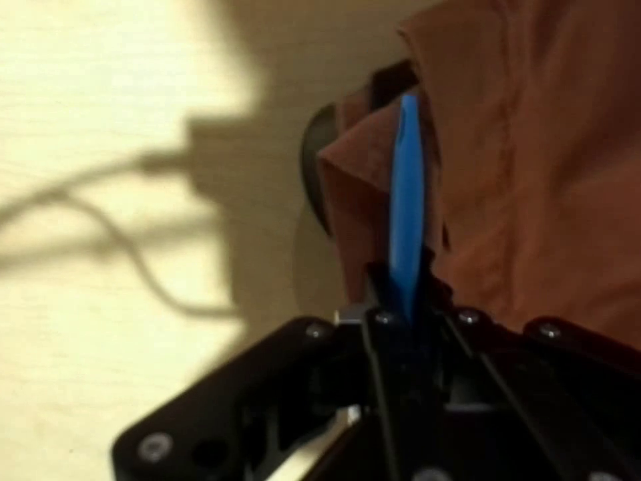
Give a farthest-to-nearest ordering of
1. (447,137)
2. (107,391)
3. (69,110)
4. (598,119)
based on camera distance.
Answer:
(107,391), (69,110), (598,119), (447,137)

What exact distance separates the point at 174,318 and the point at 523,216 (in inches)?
8.35

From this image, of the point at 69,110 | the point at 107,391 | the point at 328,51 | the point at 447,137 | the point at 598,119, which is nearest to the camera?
the point at 447,137

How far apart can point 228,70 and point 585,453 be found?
23.0 cm

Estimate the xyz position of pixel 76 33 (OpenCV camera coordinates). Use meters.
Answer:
(-0.130, -0.110, 0.258)

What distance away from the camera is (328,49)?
0.239 meters

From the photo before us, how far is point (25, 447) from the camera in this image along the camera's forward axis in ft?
1.201

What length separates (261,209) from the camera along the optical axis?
0.272 m

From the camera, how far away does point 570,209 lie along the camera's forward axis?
0.205 m

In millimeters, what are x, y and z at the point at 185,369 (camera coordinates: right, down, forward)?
(-88, 85, 318)

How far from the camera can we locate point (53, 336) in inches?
12.94

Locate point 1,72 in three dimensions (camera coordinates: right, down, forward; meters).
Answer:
(-0.181, -0.095, 0.273)

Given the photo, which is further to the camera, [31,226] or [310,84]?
[31,226]

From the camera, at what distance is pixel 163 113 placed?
264 mm

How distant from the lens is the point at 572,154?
0.659 feet

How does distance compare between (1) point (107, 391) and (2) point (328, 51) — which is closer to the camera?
(2) point (328, 51)

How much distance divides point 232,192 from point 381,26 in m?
0.115

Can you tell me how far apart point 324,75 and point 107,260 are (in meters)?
0.174

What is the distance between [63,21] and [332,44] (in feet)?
0.475

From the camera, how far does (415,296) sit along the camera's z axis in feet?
0.499

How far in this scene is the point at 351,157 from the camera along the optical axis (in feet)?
0.565

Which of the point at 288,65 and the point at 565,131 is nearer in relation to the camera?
the point at 565,131

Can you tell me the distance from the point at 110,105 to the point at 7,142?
0.074 m
